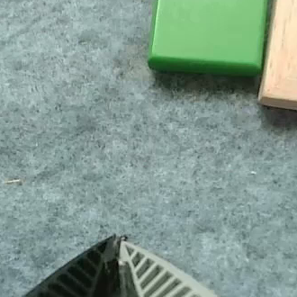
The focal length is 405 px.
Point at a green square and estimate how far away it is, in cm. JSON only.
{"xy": [210, 20], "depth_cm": 12.5}
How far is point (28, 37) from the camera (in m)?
0.141
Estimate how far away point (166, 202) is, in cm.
13.2
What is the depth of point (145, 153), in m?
0.134
